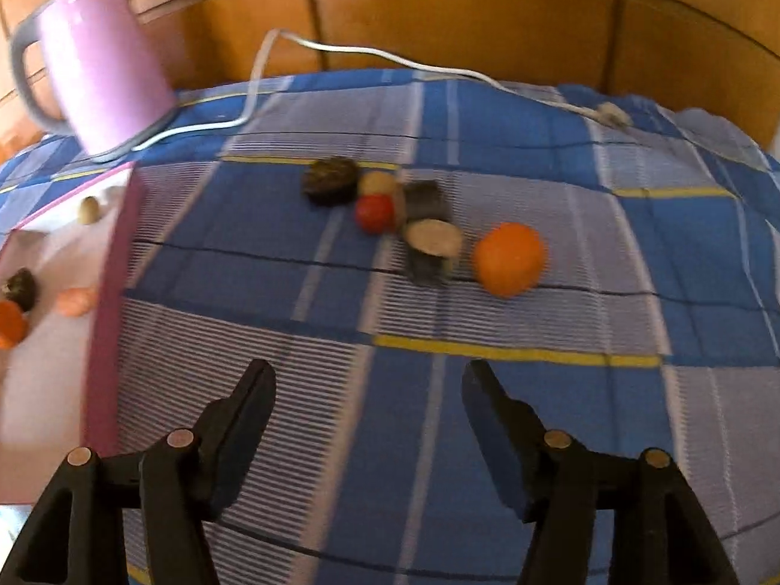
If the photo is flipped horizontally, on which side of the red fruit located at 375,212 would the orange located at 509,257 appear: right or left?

left

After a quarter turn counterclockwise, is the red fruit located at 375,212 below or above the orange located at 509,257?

below

